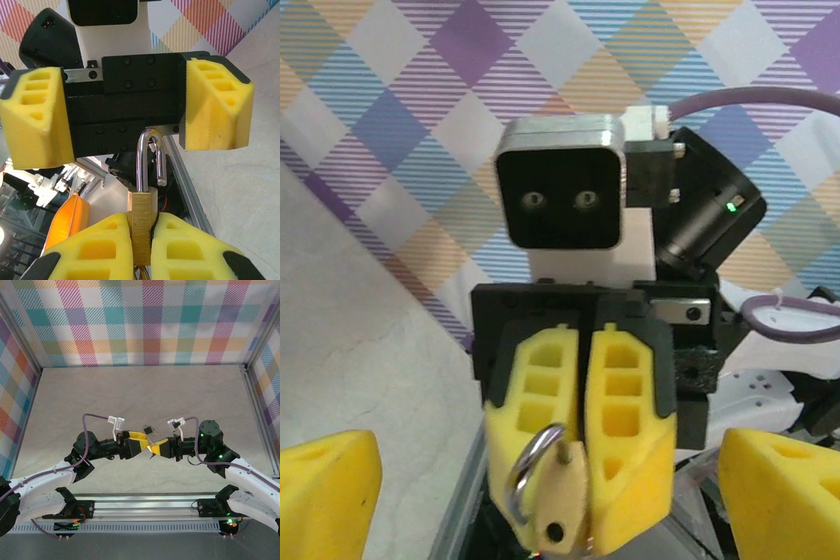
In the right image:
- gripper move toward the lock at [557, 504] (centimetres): right 0.2, down 2.1, forward 0.4
